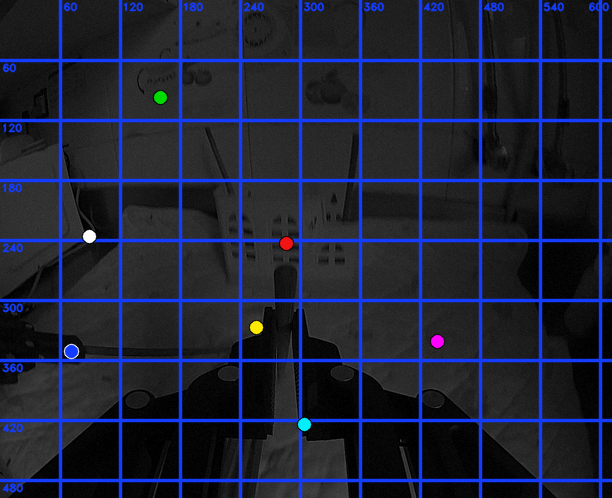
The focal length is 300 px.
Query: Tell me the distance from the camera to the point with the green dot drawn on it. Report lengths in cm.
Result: 44.8 cm
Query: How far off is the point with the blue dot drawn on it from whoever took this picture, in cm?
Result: 16.2 cm
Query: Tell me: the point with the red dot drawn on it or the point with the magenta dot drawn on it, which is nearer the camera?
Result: the point with the magenta dot drawn on it
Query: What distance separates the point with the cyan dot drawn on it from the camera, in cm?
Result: 7.2 cm
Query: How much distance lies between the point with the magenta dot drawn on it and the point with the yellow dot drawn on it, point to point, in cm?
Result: 22.6 cm
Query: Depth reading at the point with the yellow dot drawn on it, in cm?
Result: 35.6 cm
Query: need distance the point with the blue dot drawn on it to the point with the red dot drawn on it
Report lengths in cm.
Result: 28.4 cm
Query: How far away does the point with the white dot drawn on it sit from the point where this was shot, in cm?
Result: 58.2 cm
